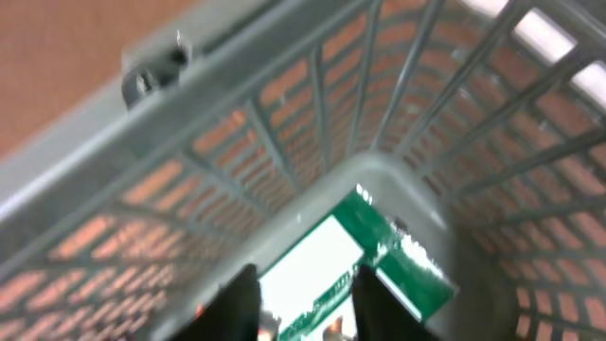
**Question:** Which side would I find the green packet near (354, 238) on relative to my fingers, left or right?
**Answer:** Right

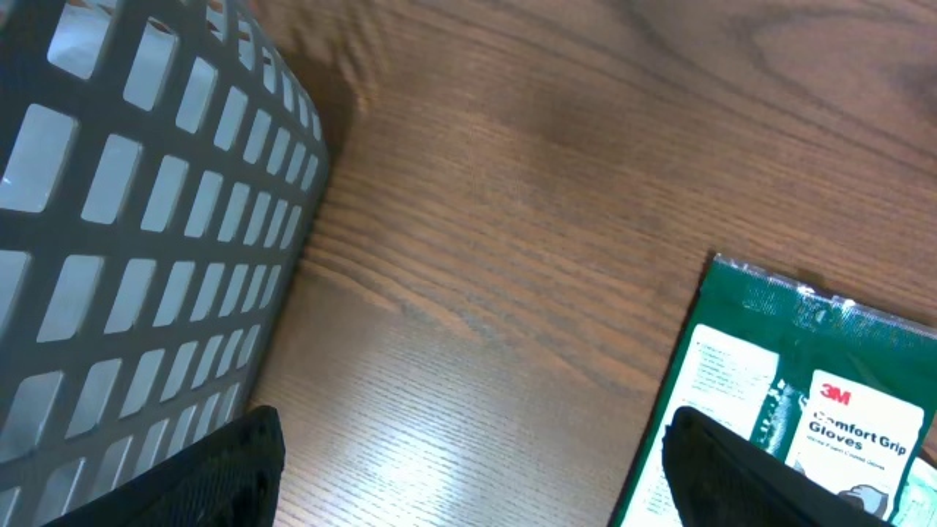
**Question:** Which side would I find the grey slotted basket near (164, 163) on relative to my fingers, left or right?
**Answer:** Left

